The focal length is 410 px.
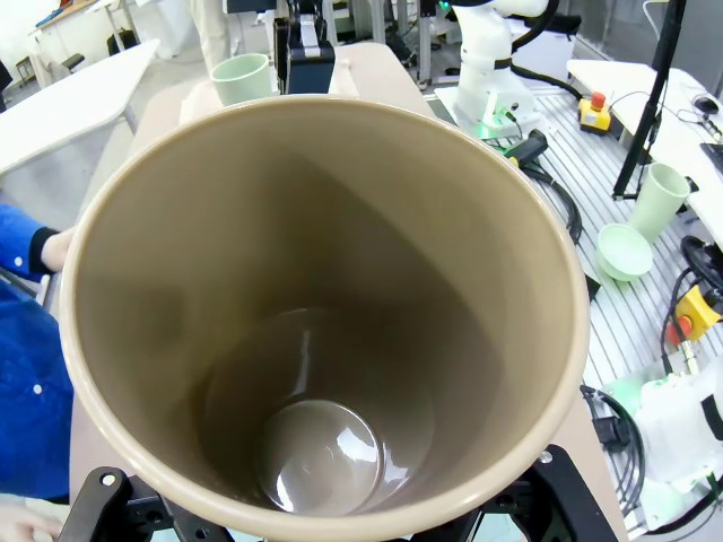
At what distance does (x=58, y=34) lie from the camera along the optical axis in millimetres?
2701

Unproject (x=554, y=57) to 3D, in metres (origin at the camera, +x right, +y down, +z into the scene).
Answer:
(1.179, -1.308, 1.955)

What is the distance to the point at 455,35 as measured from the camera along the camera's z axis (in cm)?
278.2

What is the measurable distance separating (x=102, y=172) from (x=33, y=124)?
1374mm

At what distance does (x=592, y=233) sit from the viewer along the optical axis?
68.5 centimetres

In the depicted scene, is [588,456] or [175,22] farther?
[175,22]

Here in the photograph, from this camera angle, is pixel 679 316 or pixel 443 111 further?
pixel 443 111

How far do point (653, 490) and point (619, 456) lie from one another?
0.266ft

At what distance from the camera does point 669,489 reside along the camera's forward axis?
0.395 metres

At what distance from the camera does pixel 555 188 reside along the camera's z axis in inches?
29.73

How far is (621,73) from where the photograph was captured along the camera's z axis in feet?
3.061

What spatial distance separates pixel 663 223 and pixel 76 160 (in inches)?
122.85

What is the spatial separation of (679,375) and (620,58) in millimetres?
3465

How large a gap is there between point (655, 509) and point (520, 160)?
0.671 m

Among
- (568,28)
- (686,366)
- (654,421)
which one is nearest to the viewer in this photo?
(654,421)

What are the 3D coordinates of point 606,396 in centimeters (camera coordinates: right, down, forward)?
(35.2, 16.2, 48.0)

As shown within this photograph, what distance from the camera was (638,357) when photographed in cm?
53.7

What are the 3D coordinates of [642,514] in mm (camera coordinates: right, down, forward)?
(394, 319, 391)

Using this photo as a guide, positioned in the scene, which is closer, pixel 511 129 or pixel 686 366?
pixel 686 366

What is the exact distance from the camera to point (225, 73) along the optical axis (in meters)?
0.557

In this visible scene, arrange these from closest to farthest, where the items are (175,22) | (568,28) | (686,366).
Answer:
(686,366) → (568,28) → (175,22)

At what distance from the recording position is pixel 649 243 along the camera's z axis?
62.3cm
